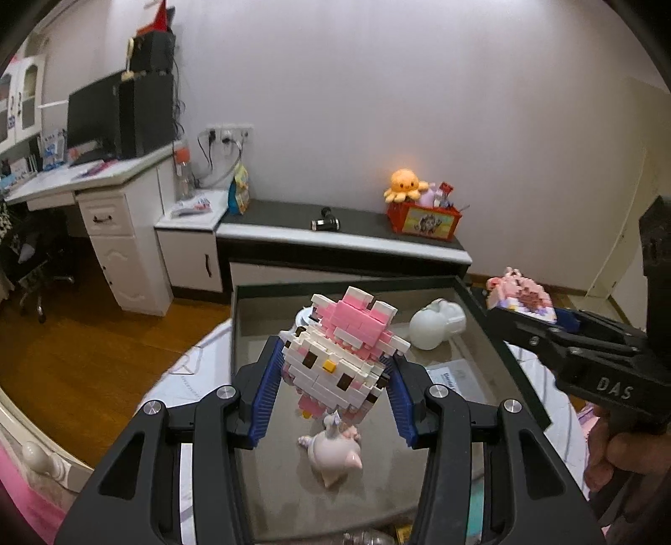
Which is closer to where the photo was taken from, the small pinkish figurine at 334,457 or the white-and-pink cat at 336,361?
The white-and-pink cat is closer.
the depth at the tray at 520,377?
The camera is 20.4 cm from the tray at 520,377.
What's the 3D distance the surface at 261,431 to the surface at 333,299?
Roughly 22.0 cm.
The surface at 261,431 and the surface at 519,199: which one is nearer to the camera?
The closer one is the surface at 261,431.
